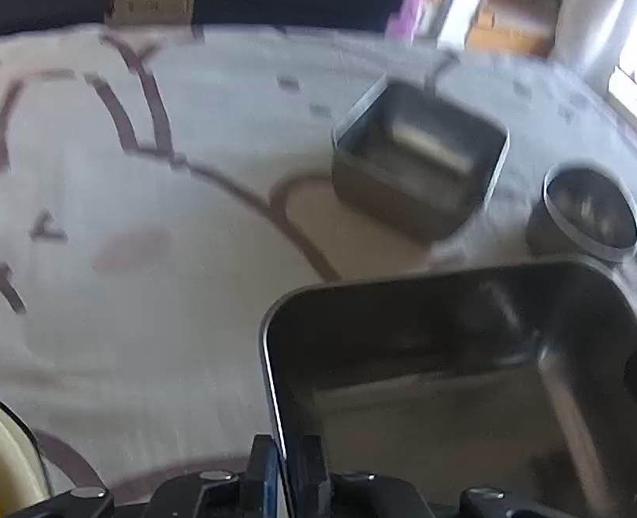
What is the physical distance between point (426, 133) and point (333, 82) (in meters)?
0.10

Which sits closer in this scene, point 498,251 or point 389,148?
point 498,251

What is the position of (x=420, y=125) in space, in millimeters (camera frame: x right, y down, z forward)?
(81, -106, 449)

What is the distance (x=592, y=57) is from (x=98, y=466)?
2.86m

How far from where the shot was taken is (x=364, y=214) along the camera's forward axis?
0.39m

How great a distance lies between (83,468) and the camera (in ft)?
0.76

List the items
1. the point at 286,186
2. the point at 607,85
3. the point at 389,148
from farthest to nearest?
the point at 607,85
the point at 389,148
the point at 286,186

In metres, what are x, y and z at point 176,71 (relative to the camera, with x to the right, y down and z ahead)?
(-0.114, -0.156, 0.456)

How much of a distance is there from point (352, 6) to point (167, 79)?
2.164 ft

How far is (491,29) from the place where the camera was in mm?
2395

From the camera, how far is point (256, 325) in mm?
307

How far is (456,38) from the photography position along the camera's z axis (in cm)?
239.8

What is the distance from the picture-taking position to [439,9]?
226.8cm

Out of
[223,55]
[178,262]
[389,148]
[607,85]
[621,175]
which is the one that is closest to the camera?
[178,262]

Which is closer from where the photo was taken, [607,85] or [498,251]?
[498,251]

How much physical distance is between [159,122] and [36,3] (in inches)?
21.23

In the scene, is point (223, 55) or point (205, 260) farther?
point (223, 55)

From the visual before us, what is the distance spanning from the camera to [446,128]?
443 mm

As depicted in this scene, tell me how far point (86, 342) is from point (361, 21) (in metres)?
0.91

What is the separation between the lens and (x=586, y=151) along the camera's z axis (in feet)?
1.78

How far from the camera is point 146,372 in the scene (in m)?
0.27

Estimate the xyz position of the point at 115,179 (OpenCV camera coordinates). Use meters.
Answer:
(-0.129, -0.053, 0.357)

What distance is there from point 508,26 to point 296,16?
70.00 inches
